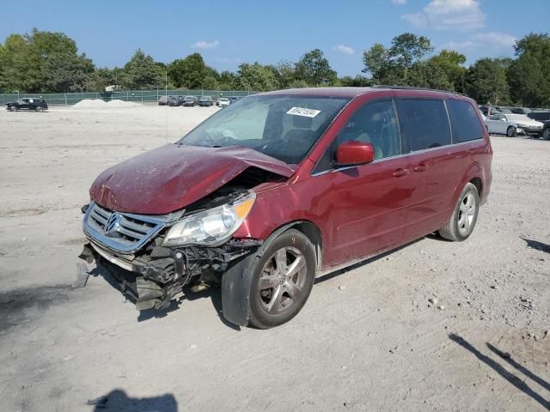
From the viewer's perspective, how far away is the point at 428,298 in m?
4.50

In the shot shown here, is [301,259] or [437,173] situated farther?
[437,173]

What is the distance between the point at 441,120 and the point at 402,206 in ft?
4.76

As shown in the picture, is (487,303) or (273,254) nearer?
(273,254)

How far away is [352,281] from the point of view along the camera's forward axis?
4.84 metres

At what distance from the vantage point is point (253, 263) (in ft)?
11.5

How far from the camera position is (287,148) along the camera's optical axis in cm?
419

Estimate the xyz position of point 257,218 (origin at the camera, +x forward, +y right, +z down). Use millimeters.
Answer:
(3482, -131, 93)

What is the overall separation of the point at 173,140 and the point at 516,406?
1743 cm

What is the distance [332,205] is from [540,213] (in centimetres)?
557

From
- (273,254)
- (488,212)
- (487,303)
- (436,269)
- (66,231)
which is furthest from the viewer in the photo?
(488,212)

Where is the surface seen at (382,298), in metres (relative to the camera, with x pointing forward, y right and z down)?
(4.47, 1.03, 0.88)

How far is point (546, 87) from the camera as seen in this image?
76.8 meters

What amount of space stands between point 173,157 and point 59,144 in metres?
14.0

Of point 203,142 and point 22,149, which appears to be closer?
point 203,142

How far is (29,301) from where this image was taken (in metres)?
4.21

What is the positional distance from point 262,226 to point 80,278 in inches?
68.1

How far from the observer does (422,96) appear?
5.41 m

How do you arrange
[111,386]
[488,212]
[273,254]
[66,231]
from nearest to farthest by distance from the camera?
1. [111,386]
2. [273,254]
3. [66,231]
4. [488,212]

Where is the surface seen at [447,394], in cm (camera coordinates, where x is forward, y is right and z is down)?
(306, 113, 123)

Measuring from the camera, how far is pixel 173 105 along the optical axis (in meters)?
63.9

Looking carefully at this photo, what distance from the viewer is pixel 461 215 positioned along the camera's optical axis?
620 cm

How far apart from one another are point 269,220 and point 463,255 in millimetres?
3271
